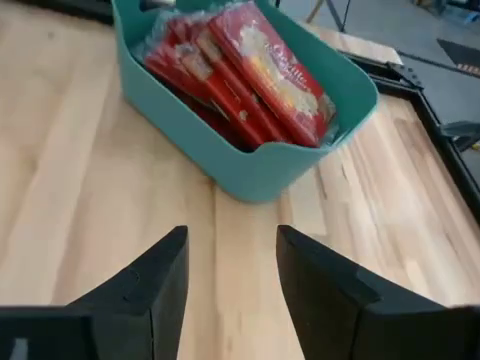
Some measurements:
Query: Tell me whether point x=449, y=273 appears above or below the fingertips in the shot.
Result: In the shot, point x=449, y=273 is below the fingertips.
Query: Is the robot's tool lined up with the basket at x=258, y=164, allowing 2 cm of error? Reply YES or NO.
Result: NO
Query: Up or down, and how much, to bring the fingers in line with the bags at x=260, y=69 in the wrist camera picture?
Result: About 4.9 cm up.
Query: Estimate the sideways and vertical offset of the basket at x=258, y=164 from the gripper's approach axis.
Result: It's 3.7 cm right and 3.2 cm down.
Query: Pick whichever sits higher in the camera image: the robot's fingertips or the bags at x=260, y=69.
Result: The bags at x=260, y=69 is higher in the camera image.
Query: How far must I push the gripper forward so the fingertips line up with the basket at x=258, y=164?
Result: 18.6 cm in the pointing direction.
